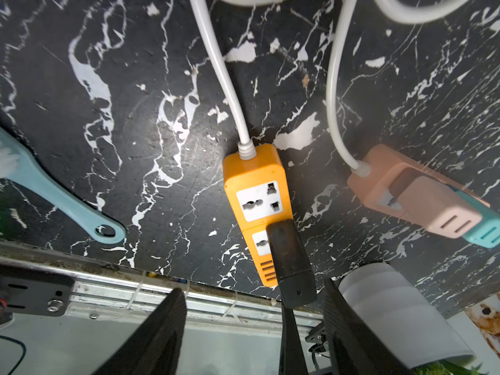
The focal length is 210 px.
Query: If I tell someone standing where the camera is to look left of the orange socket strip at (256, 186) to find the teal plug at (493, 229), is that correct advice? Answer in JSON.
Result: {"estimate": "no"}
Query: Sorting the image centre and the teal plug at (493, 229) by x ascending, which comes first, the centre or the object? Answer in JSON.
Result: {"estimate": "the centre"}
